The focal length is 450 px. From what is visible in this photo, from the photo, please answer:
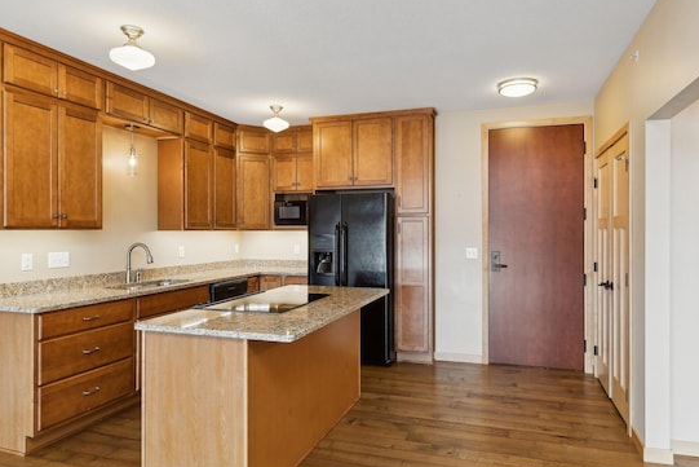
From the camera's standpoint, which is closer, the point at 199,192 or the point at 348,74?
the point at 348,74

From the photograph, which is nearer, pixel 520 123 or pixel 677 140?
pixel 677 140

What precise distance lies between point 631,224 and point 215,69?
307cm

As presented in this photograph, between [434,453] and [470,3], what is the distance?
2528 millimetres

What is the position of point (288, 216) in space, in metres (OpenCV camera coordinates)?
(-0.68, -0.19, 5.09)

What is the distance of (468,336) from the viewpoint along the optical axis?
4.40m

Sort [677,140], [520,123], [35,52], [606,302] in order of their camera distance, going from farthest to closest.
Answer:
[520,123]
[606,302]
[35,52]
[677,140]

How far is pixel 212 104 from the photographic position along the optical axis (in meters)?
4.33

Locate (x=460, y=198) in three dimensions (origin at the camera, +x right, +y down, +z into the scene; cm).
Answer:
(113, -35, 446)

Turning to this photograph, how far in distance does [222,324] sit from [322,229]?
2.49m

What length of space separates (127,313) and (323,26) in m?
2.39

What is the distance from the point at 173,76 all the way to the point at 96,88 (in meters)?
0.54

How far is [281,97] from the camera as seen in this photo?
4.10 meters

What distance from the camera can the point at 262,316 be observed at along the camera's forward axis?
224cm

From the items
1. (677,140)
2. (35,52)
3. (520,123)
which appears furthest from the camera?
(520,123)

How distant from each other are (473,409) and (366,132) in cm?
279

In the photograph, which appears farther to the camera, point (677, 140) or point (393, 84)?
point (393, 84)

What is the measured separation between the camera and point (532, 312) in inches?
165

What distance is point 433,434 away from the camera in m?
2.84

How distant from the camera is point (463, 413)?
10.4ft

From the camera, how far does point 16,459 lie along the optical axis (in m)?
2.64

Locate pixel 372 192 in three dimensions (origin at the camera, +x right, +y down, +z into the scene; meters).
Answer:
(0.24, -0.42, 4.54)

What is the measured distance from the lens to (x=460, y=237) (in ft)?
14.6
